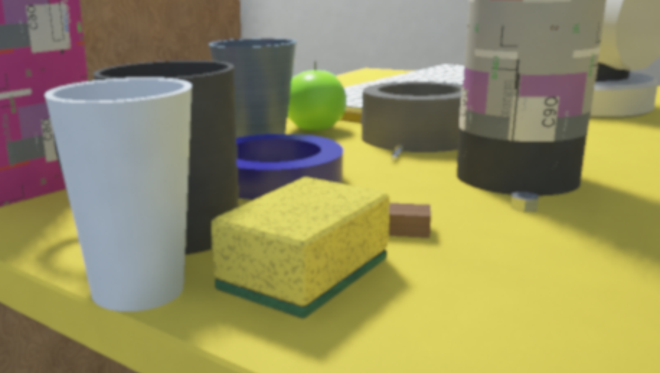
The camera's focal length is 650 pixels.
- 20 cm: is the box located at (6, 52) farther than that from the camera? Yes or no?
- Yes.
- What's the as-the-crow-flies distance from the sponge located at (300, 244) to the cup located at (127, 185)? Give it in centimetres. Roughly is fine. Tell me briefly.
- Around 8 cm, point to point.
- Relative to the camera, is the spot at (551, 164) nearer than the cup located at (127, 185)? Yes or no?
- No.
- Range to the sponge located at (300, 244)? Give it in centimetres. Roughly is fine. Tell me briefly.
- Estimated at 30 cm.
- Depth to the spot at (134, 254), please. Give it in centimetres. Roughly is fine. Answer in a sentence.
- It's roughly 30 cm from the lens.
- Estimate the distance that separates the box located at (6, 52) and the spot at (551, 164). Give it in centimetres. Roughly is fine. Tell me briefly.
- 39 cm
